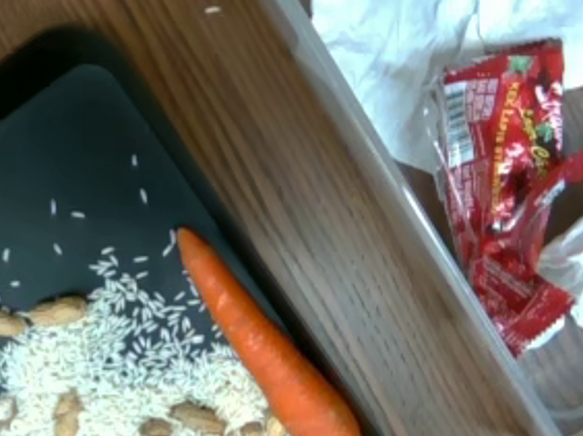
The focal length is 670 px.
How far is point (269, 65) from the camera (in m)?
0.308
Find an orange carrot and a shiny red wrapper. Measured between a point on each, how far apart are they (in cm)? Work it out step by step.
Orange carrot: at (267, 346), depth ≈ 31.4 cm
Shiny red wrapper: at (509, 170), depth ≈ 29.4 cm
Gap across the image ≈ 13.1 cm
Depth gap = 31.4 - 29.4 = 2.0 cm
Total distance = √(gap across the image² + depth gap²) = √(13.1² + 2.0²) = 13.3 cm
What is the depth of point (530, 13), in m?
0.288
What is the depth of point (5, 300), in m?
0.328
